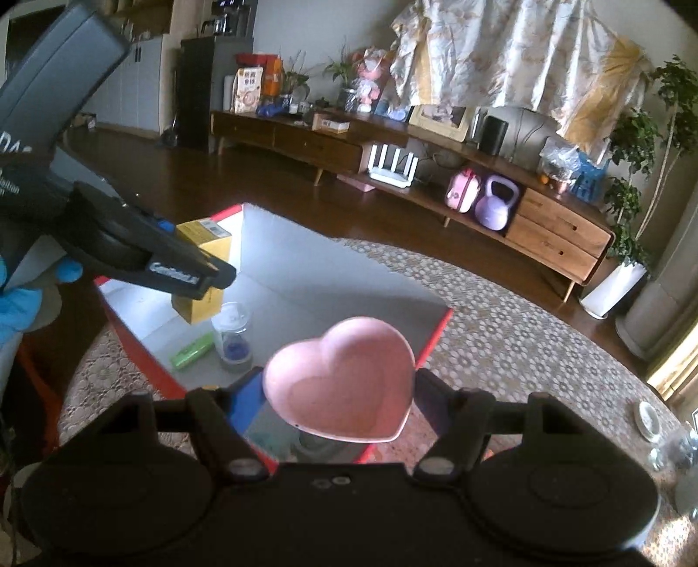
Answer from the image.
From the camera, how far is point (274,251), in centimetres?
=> 38.7 centimetres
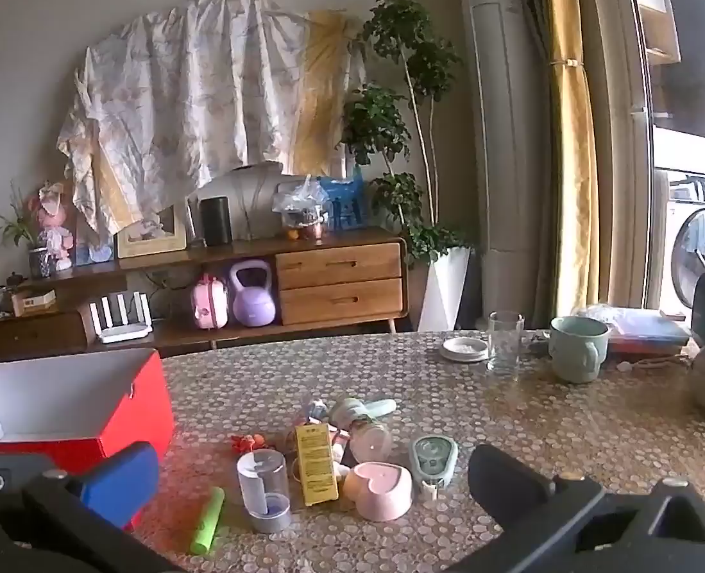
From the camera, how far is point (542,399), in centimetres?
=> 57.5 centimetres
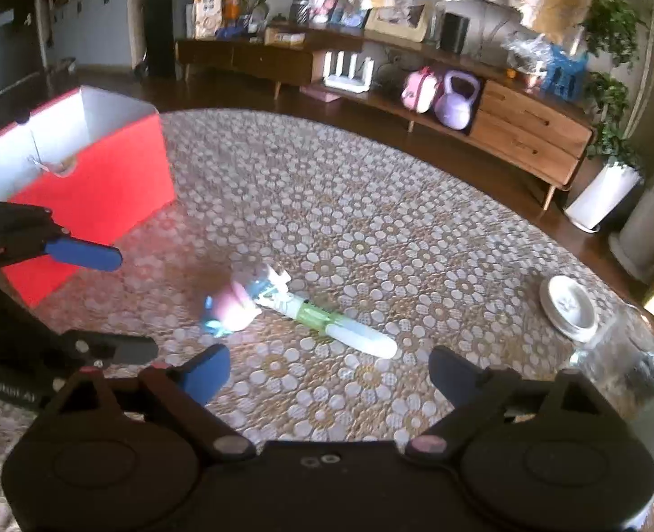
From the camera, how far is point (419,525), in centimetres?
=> 3.7 centimetres
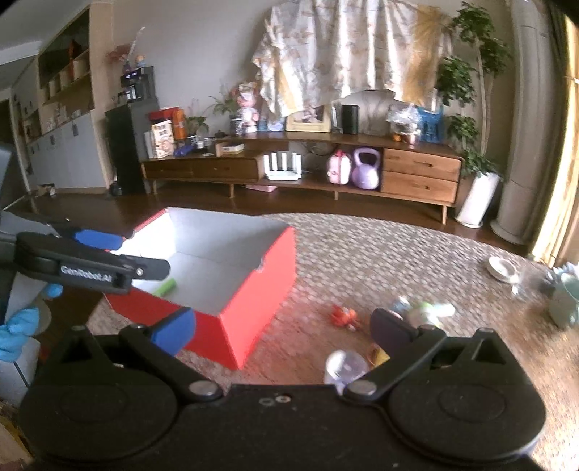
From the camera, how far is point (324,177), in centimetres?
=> 184.5 centimetres
